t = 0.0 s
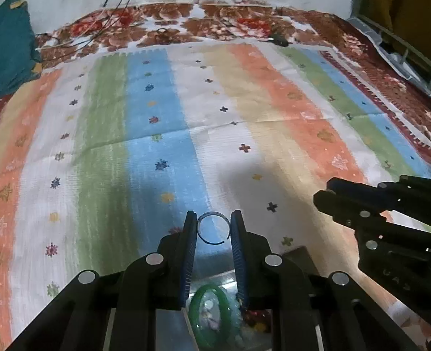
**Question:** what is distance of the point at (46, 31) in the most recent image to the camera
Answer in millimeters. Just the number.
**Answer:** 601

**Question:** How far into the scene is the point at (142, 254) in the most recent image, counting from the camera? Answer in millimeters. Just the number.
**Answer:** 259

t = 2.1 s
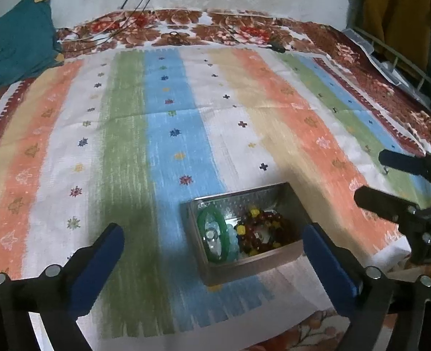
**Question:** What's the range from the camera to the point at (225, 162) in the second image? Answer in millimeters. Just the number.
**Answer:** 393

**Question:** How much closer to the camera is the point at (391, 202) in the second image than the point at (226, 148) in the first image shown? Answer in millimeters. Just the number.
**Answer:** 257

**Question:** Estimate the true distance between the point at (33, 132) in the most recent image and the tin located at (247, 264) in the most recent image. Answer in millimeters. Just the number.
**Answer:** 510

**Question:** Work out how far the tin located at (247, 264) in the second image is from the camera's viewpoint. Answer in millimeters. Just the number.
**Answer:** 222

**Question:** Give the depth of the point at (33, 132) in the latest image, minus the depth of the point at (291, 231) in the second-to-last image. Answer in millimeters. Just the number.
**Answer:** 78

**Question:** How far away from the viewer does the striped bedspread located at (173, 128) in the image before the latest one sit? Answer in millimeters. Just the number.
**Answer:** 395

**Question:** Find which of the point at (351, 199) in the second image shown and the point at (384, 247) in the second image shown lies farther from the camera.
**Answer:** point at (351, 199) in the second image shown

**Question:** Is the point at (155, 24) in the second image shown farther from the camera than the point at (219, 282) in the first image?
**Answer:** Yes.

